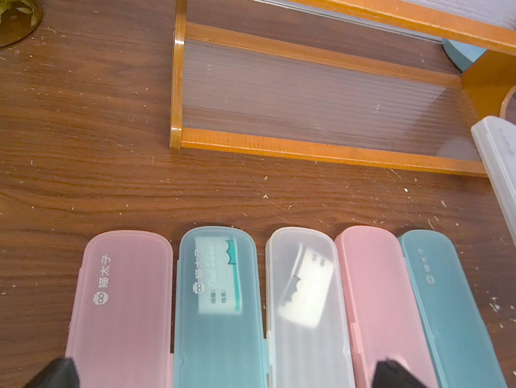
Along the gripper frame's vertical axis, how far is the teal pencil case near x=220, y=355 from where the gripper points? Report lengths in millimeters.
The gripper should go 122 millimeters down.
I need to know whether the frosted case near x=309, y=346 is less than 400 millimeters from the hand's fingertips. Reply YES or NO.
YES
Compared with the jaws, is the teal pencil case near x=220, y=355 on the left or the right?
Left, I think.
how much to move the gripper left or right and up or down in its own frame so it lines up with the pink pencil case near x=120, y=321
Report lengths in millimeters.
Move 89 millimeters to the left and 93 millimeters down.
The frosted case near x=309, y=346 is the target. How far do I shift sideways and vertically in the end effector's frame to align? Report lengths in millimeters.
In the gripper's own frame, pointing the fingers straight at the frosted case near x=309, y=346 calls for a shift of 67 millimeters to the right and 136 millimeters down.
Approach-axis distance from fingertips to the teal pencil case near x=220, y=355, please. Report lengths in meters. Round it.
0.09 meters forward.
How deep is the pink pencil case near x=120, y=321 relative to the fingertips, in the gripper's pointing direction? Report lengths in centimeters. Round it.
Around 10 centimeters forward.
